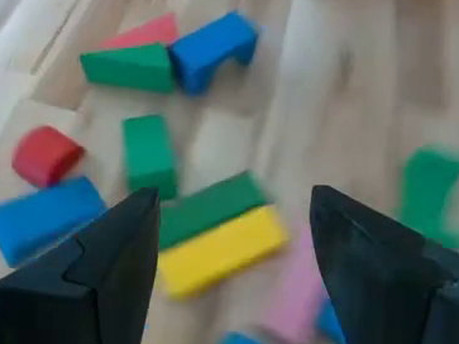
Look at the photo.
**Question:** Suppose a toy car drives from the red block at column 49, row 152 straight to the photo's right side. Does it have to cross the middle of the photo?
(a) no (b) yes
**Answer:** b

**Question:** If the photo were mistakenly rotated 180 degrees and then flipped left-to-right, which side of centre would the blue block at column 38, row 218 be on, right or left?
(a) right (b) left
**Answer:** b

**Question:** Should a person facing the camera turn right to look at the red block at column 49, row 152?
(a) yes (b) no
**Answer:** a

